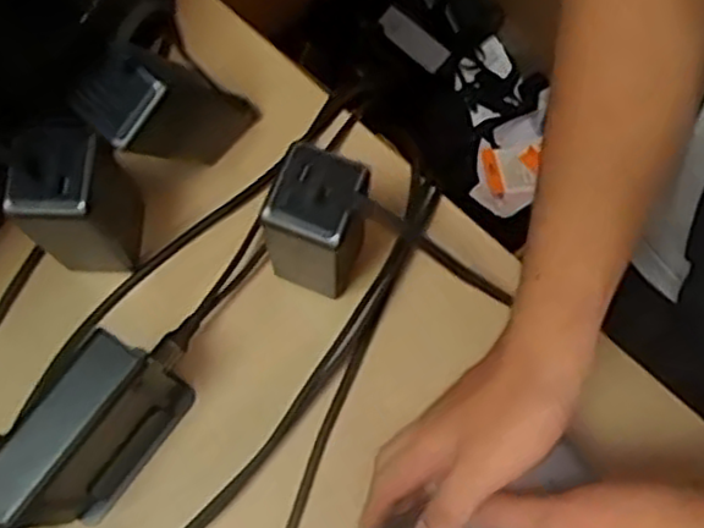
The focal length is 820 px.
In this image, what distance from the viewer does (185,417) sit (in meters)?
0.54

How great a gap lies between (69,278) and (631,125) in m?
0.38

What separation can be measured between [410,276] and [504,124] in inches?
34.41

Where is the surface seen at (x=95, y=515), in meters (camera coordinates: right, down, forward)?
(-0.163, 0.159, 0.525)

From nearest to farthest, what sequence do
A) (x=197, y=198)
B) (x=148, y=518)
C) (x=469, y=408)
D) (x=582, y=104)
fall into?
1. (x=582, y=104)
2. (x=469, y=408)
3. (x=148, y=518)
4. (x=197, y=198)

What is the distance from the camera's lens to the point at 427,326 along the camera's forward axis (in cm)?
54.9

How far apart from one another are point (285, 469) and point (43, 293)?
0.20m

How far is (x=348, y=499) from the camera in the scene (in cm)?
52.9

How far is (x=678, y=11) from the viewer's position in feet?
1.12

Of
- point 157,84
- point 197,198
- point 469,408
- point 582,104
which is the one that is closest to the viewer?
point 582,104

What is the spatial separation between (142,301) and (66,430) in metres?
0.15

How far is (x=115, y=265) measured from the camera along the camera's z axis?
561mm

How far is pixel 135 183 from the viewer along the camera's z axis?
1.843 feet

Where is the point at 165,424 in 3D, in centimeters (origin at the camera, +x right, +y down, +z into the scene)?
(-11.9, 10.2, 52.6)

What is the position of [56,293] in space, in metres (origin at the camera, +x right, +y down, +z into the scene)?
(-0.202, 0.020, 0.559)

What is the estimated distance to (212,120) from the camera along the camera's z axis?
1.843 ft

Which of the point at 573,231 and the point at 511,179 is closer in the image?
the point at 573,231

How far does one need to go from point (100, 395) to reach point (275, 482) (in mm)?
151

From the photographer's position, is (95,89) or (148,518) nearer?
(95,89)

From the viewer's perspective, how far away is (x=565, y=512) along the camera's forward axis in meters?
0.39

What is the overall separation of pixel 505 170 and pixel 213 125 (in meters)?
0.81

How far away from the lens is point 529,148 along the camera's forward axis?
1337 mm

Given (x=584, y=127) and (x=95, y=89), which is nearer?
(x=584, y=127)
